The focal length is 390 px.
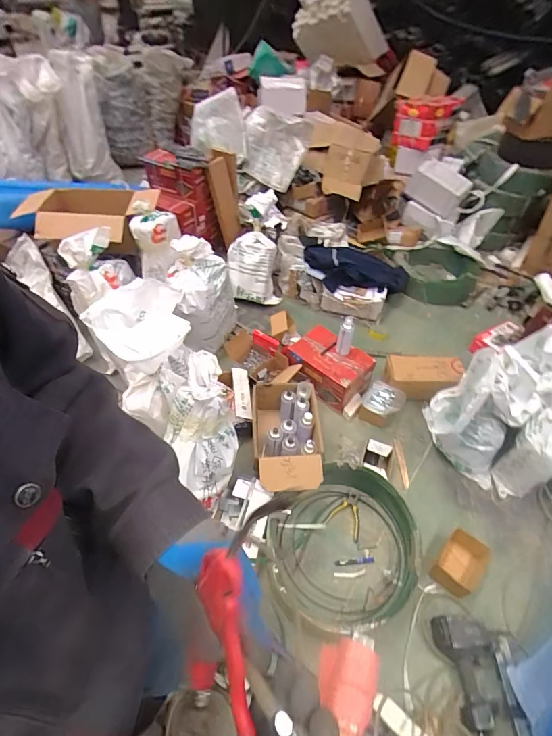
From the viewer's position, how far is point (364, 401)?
5.830ft

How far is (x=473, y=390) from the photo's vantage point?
1418mm

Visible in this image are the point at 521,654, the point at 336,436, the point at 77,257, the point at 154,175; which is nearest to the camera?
the point at 521,654

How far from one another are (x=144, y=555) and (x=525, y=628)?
1.512 metres

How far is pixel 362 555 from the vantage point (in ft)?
4.541

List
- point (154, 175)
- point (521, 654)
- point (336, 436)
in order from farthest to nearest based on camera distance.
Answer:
point (154, 175), point (336, 436), point (521, 654)

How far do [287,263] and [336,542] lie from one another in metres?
1.562

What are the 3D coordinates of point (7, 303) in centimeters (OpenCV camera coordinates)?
(-19.6, -4.7, 28.8)

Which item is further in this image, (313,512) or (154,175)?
(154,175)

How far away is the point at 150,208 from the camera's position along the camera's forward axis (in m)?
1.788

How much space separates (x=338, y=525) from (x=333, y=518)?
3.0 centimetres

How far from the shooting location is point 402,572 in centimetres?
133.5

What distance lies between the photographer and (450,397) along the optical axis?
4.744 feet

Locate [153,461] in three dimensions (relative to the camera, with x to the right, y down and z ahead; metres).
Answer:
(-0.122, 0.093, 0.384)

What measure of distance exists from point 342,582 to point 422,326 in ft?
4.543

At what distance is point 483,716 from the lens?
40.95 inches

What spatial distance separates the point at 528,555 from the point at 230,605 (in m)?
1.584

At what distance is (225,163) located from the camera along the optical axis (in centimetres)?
256.7

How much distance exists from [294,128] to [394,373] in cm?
175.1

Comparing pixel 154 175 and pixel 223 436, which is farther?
pixel 154 175

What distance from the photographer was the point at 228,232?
260.1cm

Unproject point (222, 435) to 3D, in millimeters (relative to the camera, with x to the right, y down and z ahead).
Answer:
(-188, 240, 1365)

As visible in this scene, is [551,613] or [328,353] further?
[328,353]
